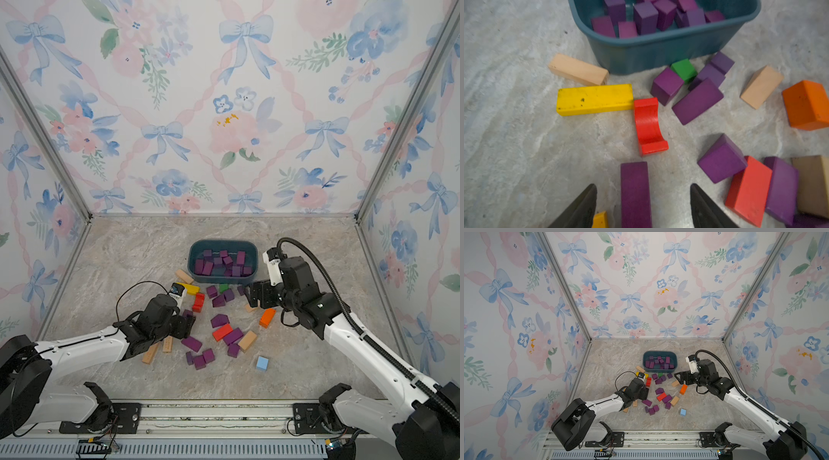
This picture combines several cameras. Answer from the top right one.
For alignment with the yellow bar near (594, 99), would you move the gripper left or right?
left
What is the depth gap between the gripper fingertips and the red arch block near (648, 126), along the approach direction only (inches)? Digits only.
2.6
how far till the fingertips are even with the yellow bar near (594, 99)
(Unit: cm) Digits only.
8.3
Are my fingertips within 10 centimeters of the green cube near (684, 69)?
No.
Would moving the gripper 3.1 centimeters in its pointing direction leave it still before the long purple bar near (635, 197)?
No.
